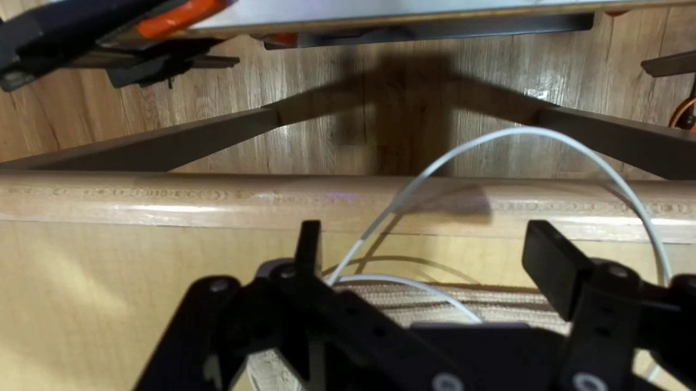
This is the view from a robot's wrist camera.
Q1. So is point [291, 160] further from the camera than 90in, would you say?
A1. no

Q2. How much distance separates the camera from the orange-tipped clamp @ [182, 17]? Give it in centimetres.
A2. 16

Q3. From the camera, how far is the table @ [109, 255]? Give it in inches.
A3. 9

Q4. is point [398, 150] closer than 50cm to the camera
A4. no

